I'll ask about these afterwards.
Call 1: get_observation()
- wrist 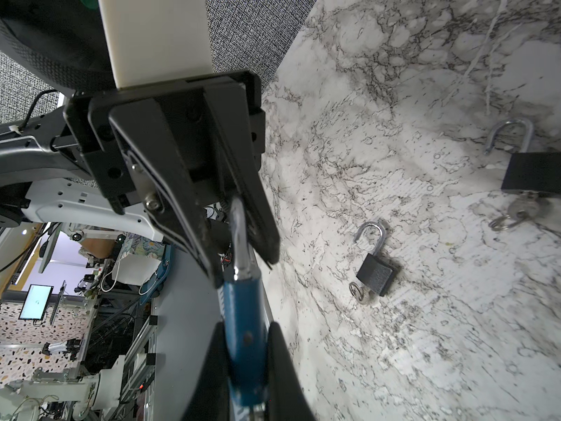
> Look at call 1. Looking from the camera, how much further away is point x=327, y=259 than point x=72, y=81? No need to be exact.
17 centimeters
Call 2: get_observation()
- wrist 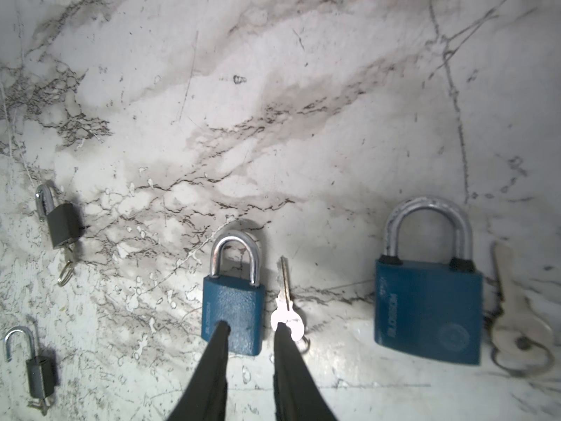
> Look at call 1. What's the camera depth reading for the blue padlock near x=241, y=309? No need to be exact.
7 centimeters
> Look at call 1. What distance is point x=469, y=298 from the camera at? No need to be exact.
21 centimeters
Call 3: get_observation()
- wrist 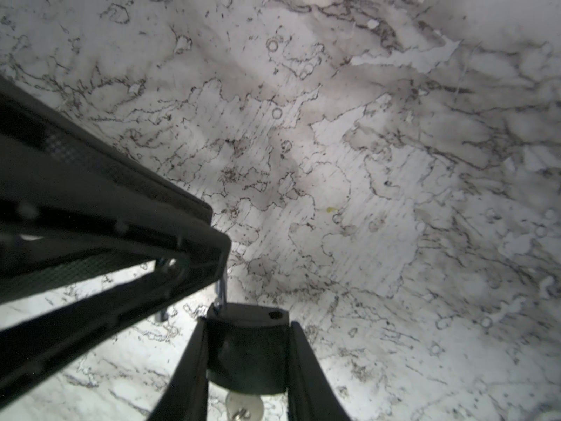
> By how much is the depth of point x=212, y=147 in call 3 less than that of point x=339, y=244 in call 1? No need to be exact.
19 centimeters
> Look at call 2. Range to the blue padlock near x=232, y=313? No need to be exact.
13 centimeters
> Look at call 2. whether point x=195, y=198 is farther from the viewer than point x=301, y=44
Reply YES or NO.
YES
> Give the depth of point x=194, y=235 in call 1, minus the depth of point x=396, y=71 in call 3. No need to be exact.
-4 centimeters
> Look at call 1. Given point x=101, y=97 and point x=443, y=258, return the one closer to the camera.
point x=101, y=97
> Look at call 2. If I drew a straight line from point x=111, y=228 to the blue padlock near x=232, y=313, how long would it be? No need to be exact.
12 centimeters
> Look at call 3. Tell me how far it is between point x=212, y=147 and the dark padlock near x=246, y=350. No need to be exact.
9 centimeters
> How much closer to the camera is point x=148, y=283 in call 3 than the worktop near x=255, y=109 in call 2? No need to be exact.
7 centimeters
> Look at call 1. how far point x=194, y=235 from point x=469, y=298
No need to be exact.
22 centimeters
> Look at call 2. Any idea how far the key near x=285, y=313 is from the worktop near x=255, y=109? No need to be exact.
11 centimeters
